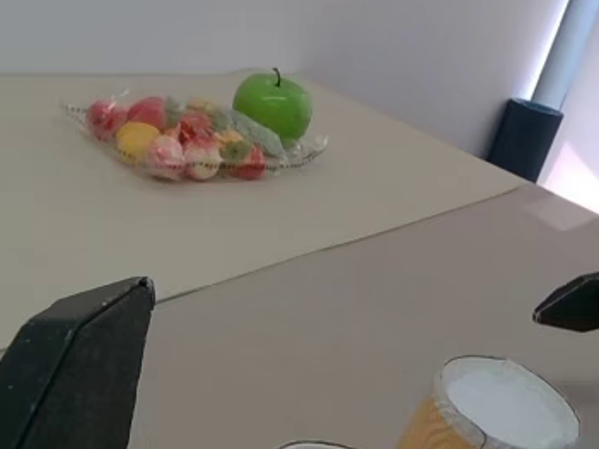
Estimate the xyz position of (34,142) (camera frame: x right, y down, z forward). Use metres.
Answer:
(-0.212, -0.066, 0.552)

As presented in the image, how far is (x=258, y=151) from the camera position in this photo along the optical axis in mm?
598

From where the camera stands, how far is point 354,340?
398mm

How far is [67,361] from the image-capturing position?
72 mm

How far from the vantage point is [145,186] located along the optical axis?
528 mm

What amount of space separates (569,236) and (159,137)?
0.41 m

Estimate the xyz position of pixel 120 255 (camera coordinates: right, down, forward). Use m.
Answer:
(-0.111, 0.019, 0.423)

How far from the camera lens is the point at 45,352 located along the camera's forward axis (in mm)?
73

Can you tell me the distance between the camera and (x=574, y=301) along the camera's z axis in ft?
1.18

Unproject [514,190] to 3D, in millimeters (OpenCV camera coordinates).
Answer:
(246, -39, 768)

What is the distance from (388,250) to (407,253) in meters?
0.02

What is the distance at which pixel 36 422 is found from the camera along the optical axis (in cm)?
6.4

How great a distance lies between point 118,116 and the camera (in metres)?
0.58

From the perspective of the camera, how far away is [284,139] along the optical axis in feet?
2.08
